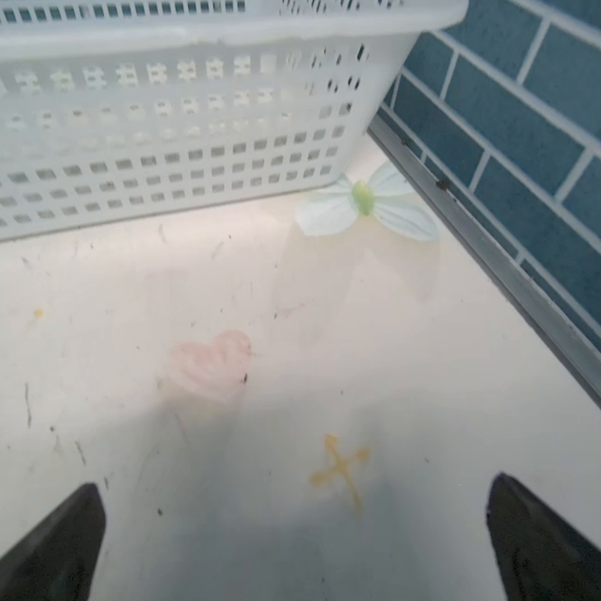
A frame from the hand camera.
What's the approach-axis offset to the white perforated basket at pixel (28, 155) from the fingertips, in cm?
The white perforated basket at pixel (28, 155): 9.7 centimeters.

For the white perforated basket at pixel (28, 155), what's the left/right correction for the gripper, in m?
Roughly 0.101 meters left.

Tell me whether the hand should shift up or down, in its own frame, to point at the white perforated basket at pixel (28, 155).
Go up.

